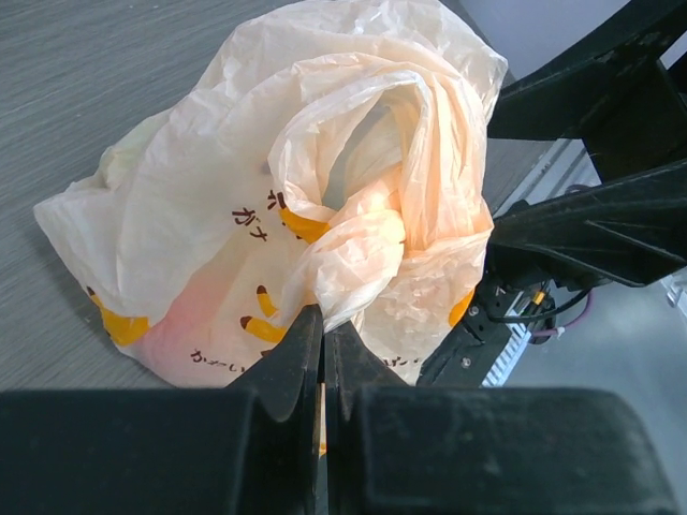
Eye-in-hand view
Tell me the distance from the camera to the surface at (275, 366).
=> 9.3 cm
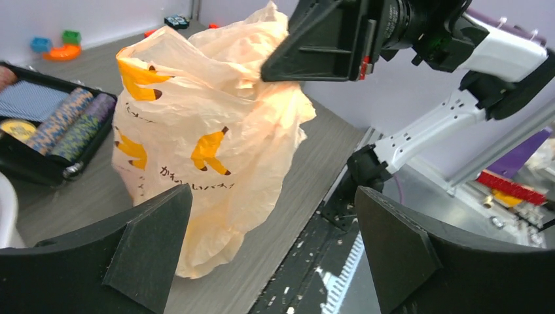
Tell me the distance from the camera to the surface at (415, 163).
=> 84.4 cm
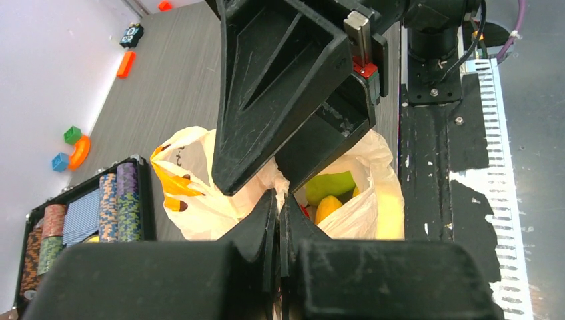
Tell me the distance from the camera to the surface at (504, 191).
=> 34.4 cm
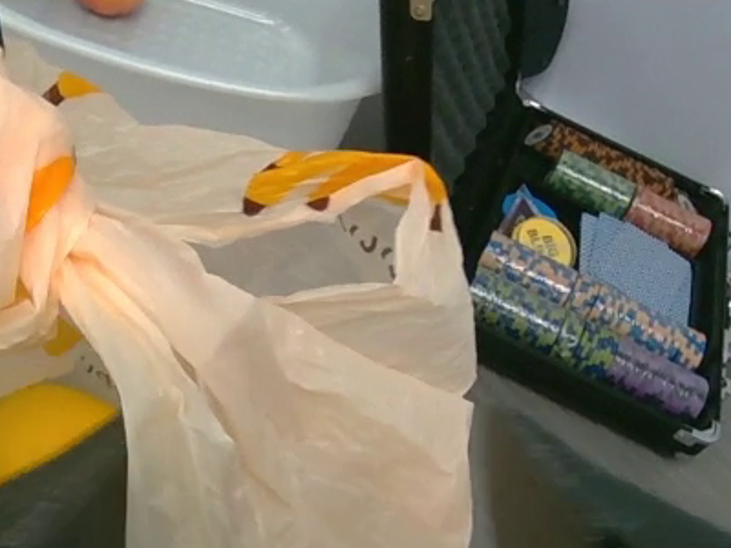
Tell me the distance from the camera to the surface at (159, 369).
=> 12.0 cm
